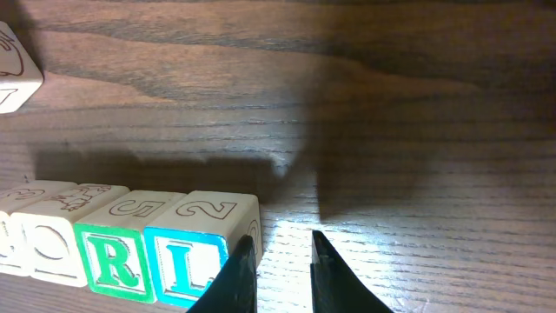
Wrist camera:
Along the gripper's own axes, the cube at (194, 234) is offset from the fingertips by 2.5cm to the left, 1.3cm up and 0.3cm back.
